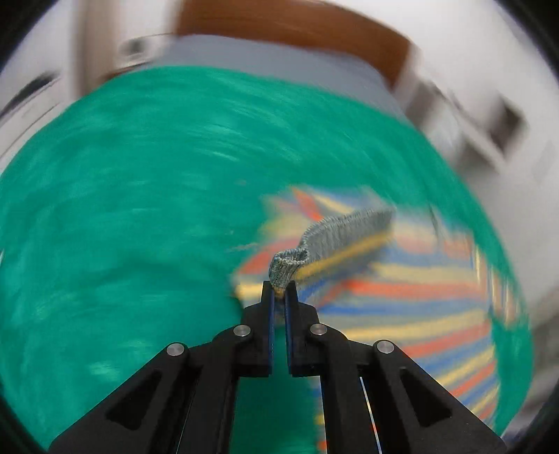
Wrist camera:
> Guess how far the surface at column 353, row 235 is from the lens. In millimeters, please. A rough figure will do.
From the viewpoint of this photo, the surface at column 353, row 235 is 186 mm away.
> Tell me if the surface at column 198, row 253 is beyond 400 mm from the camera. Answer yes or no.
no
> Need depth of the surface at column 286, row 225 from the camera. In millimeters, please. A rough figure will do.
The camera is separated from the surface at column 286, row 225 by 261 mm.
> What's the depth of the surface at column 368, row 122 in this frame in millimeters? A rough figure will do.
The camera sees the surface at column 368, row 122 at a depth of 626 mm.
